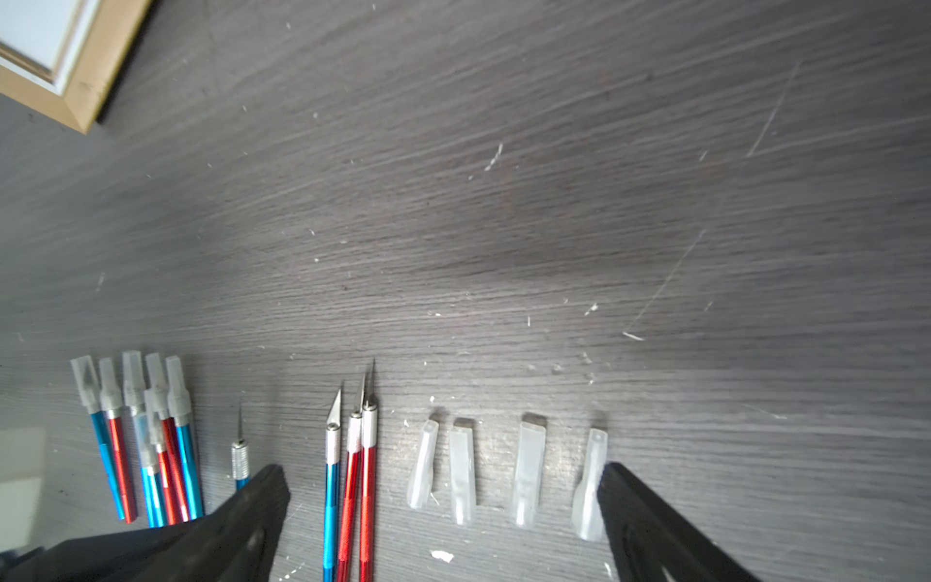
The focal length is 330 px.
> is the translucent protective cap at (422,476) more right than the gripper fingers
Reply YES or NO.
NO
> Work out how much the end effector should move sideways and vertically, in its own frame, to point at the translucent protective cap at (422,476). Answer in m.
left by 0.016 m, down by 0.069 m
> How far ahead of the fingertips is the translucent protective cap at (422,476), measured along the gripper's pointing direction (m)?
0.050 m
